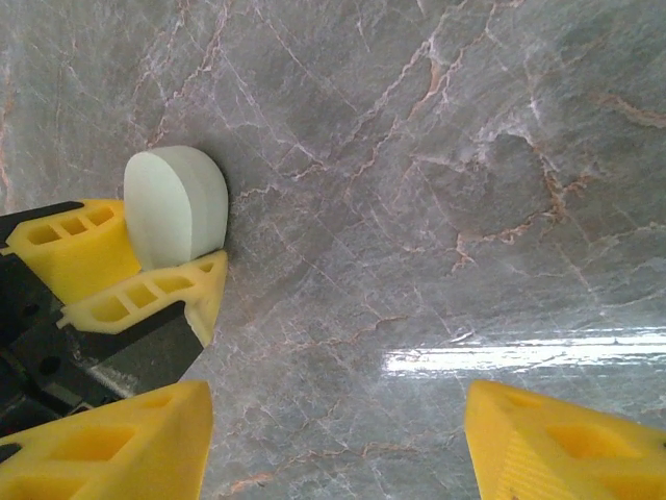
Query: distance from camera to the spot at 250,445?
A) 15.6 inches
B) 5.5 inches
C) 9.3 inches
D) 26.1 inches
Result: C) 9.3 inches
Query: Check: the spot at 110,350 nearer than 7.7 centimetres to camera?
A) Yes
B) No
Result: B) No
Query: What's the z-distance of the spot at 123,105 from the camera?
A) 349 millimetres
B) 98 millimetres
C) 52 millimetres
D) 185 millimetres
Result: D) 185 millimetres
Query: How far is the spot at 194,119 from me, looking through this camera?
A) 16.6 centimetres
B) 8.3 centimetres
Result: A) 16.6 centimetres
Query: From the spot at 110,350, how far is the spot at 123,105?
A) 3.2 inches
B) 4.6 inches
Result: B) 4.6 inches
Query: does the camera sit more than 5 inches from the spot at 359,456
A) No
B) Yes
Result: B) Yes
